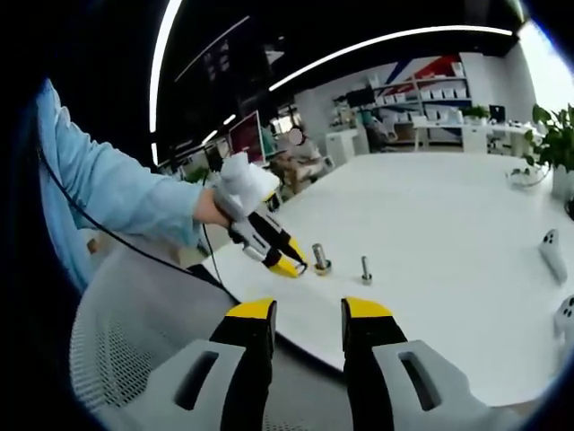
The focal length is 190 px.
the spot at (280, 76) depth from viewpoint: 15 feet
range to the spot at (310, 119): 19 feet
more distant of the spot at (387, 102) / the spot at (382, 199): the spot at (387, 102)
nearer the camera, the spot at (396, 158) or the spot at (421, 109): the spot at (396, 158)
